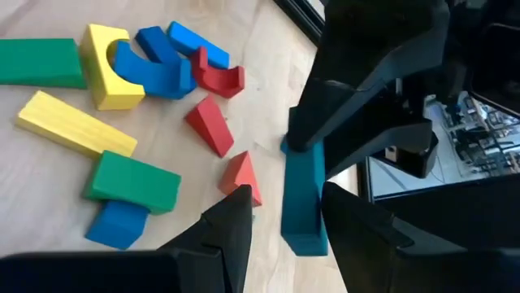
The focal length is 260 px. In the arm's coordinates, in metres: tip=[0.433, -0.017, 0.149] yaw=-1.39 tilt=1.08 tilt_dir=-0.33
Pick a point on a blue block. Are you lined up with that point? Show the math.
Blue block: pixel (118, 225)
Spot straight below the gripper: (288, 192)
Offset right in the image ≈ -0.029 m
Offset up in the image ≈ 0.004 m
Image right, in the arm's axes = (cos(yaw), sin(yaw)) = (cos(-1.39), sin(-1.39)) = (0.180, -0.984)
Image up, in the arm's axes = (-sin(yaw), cos(yaw)) = (0.984, 0.180)
Move = offset right · image right + offset up · image up = -0.029 · (0.180, -0.984) + 0.004 · (0.984, 0.180) = (-0.001, 0.029) m
Goal = tip + move = (0.433, -0.017) + (-0.001, 0.029) = (0.432, 0.012) m
Length of the move = √((-0.001)² + 0.029²) = 0.029 m
Lined up (within 0.02 m)? 0.029 ≥ 0.02, so no
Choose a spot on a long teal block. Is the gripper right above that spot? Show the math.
Long teal block: pixel (304, 233)
Spot straight below the gripper: (288, 192)
Offset right in the image ≈ 0.002 m
Offset up in the image ≈ -0.018 m
Image right, in the arm's axes = (cos(yaw), sin(yaw)) = (cos(-1.39), sin(-1.39)) = (0.180, -0.984)
Image up, in the arm's axes = (-sin(yaw), cos(yaw)) = (0.984, 0.180)
Move = offset right · image right + offset up · image up = 0.002 · (0.180, -0.984) + (-0.018) · (0.984, 0.180) = (-0.017, -0.005) m
Goal = tip + move = (0.433, -0.017) + (-0.017, -0.005) = (0.416, -0.022) m
Length of the move = √((-0.017)² + (-0.005)²) = 0.018 m
Lined up (within 0.02 m)? 0.018 < 0.02, so yes
